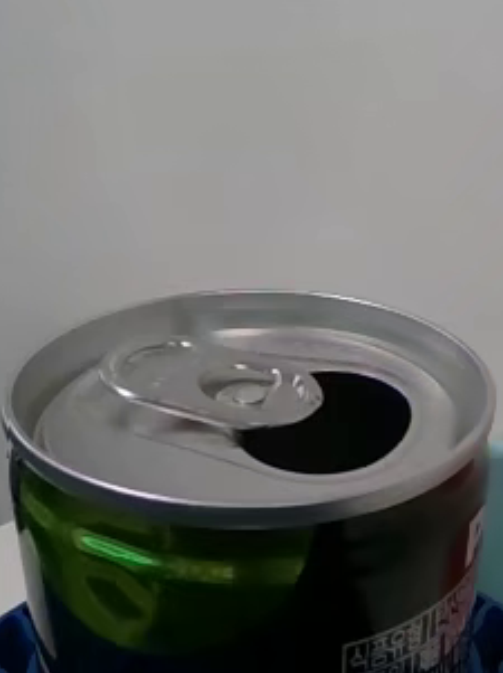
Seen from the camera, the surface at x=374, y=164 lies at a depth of 549 millimeters.
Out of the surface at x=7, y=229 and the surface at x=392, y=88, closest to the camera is the surface at x=392, y=88.
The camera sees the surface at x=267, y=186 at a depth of 646 millimeters.
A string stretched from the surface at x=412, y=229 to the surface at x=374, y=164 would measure 49 millimeters.
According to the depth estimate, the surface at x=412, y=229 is 536 millimeters from the camera.
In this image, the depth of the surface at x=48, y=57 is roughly 901 millimeters.
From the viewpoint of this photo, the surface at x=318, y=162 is 591 millimeters away.
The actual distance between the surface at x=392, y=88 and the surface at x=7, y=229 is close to 703 millimeters.
